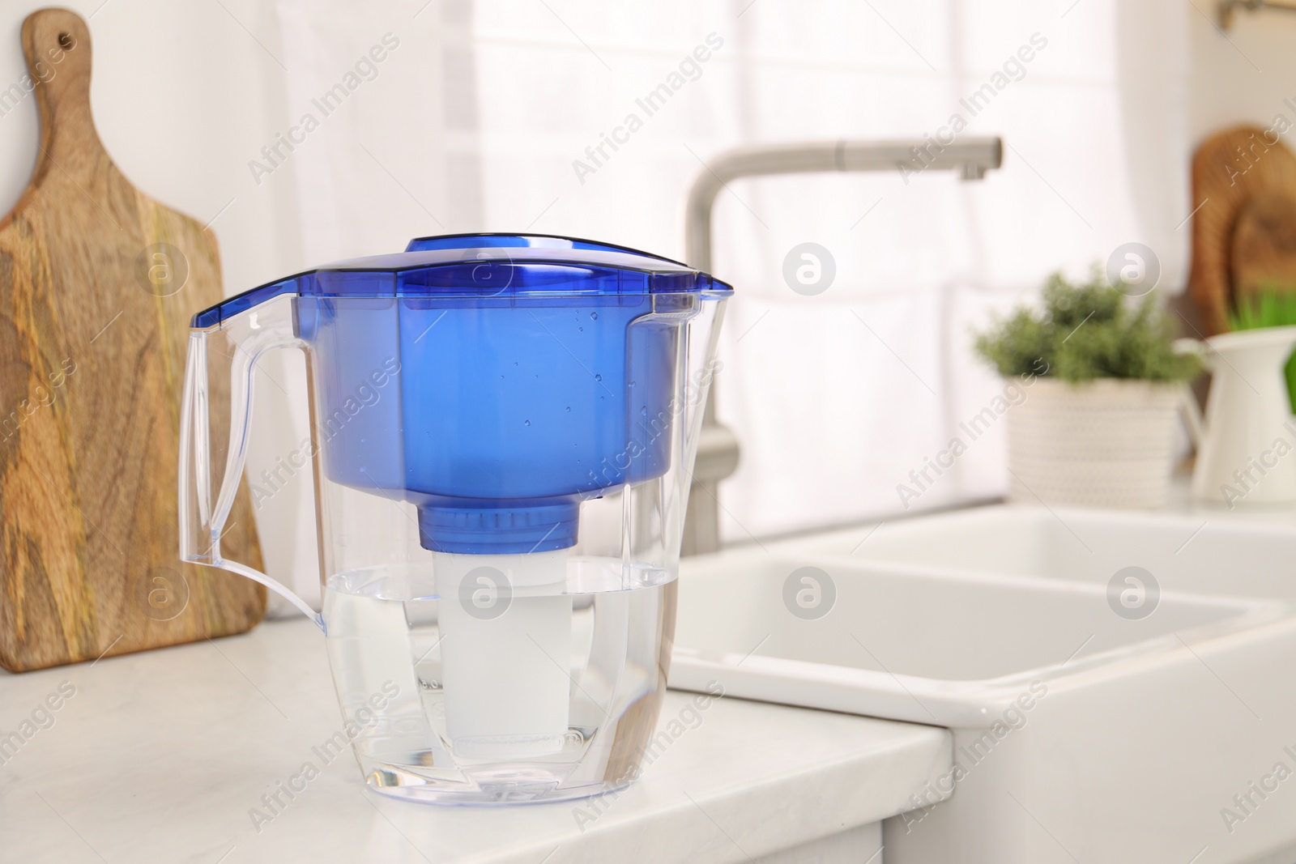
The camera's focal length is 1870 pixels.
Q: How far away from the viewer does the white plant pot sit? (in m) Answer in JSON.
A: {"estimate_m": 1.55}
Q: Where along the depth axis is the kitchen faucet, counting from the camera? (in m) Answer in JSON.
A: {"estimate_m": 1.26}
Q: Could you tell me how far apart the kitchen faucet seen at column 699, row 257 and the white plant pot seen at column 1094, row 443 really are? (in m) Answer in JSON.
A: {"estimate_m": 0.46}
Q: what is distance of the blue transparent lid to the camera
(in m) Answer in JSON.
A: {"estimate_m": 0.81}
Q: camera distance: the potted plant seen at column 1090, row 395 less than the pitcher handle seen at column 198, row 433? Answer in JSON.
A: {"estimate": false}
Q: Estimate the distance between the camera and point column 350, row 655. (in m) Answer in JSON.
A: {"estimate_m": 0.85}
Q: If you stretched a string from the pitcher handle seen at column 198, row 433 straight to the potted plant seen at column 1090, row 395, how long would it be? (in m) Answer in JSON.
A: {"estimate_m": 0.88}
Q: What's the distance to point column 853, row 451 from the camera position? (in m) Answer in JSON.
A: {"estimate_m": 1.55}
